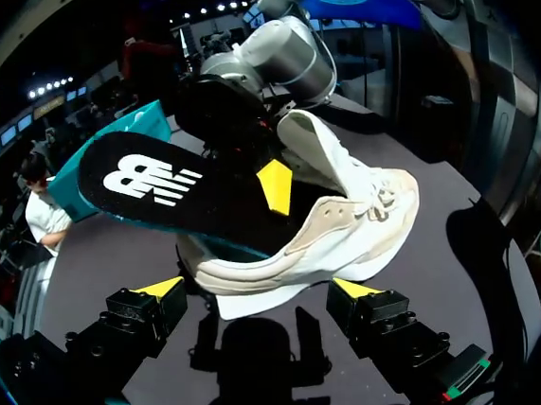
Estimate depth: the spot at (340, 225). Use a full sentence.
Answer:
The depth of the spot at (340, 225) is 150mm.
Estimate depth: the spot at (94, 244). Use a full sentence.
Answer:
The depth of the spot at (94, 244) is 292mm.
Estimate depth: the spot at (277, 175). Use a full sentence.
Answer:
The depth of the spot at (277, 175) is 159mm.
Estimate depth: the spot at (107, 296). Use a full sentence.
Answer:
The depth of the spot at (107, 296) is 207mm.
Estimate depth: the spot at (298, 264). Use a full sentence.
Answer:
The depth of the spot at (298, 264) is 143mm.
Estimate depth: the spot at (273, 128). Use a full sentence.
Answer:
The depth of the spot at (273, 128) is 187mm.
